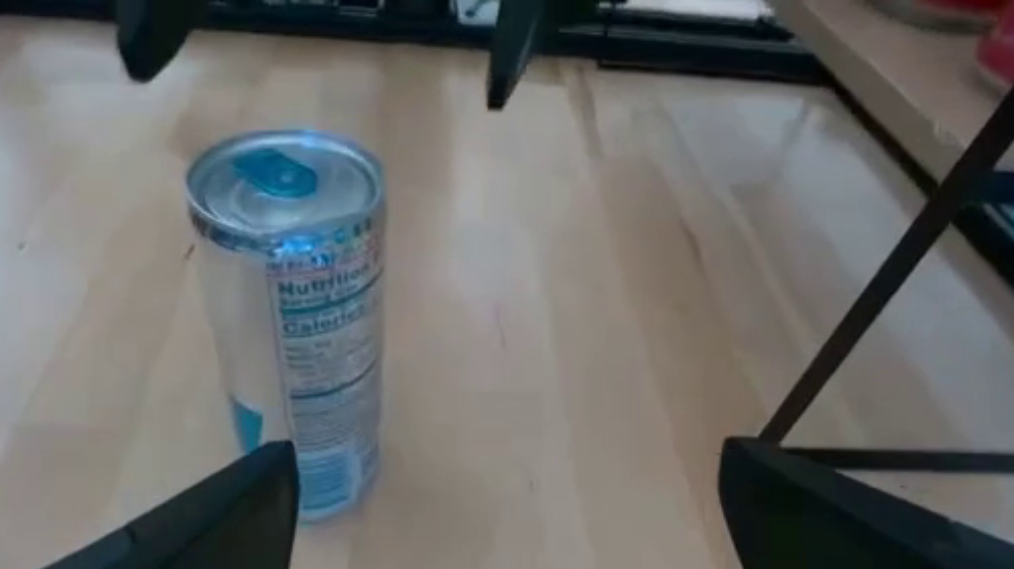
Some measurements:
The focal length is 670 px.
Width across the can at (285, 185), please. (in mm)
About 49 mm across.
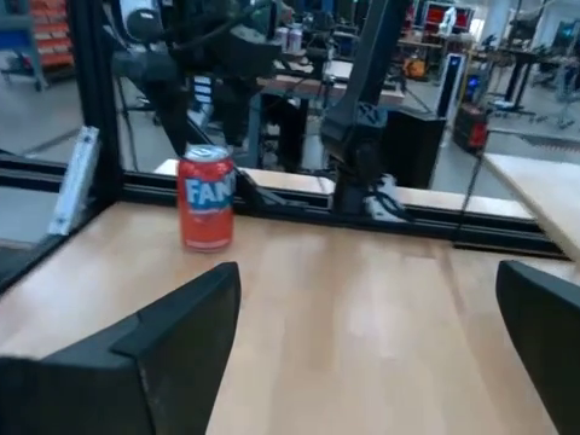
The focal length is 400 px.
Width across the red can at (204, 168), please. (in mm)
About 61 mm across.
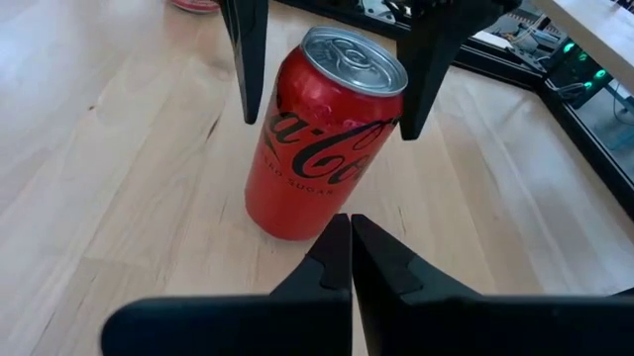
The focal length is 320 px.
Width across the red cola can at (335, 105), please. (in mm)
About 56 mm across.
